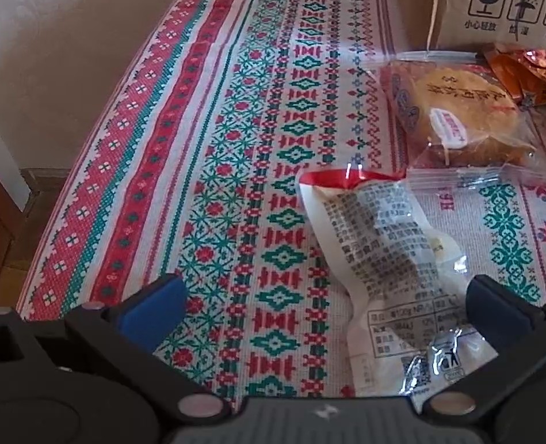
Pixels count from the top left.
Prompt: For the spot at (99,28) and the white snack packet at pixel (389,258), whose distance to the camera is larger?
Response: The spot at (99,28) is farther.

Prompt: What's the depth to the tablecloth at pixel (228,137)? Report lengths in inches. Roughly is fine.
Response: About 8 in.

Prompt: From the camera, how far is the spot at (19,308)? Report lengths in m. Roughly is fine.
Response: 0.16 m.

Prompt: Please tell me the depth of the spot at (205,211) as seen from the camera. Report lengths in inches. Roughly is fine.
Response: I'd say 7 in.

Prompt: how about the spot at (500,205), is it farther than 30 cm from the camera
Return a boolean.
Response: false

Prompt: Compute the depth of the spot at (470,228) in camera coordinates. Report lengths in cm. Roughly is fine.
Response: The depth is 17 cm.

